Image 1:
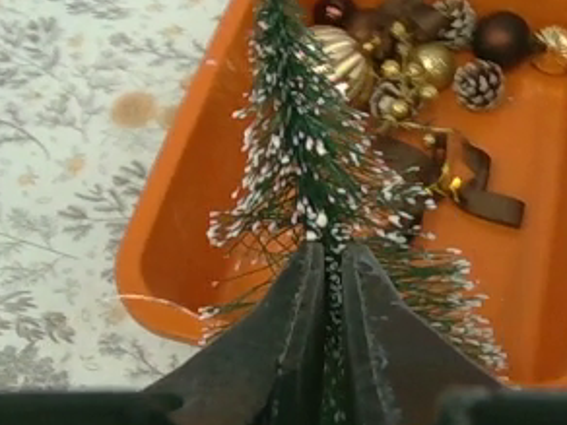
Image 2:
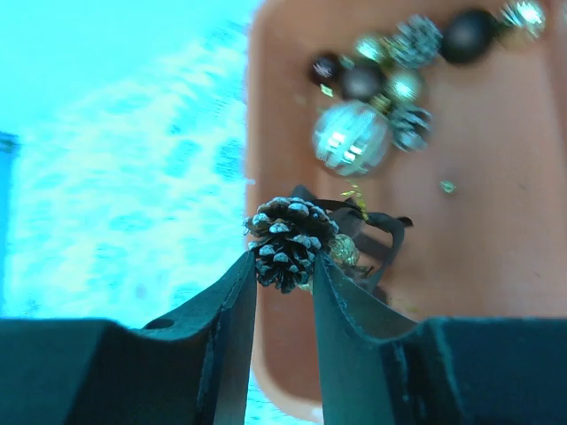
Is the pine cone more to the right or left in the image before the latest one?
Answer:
Right.
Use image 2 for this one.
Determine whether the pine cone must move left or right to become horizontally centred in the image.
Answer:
Left.
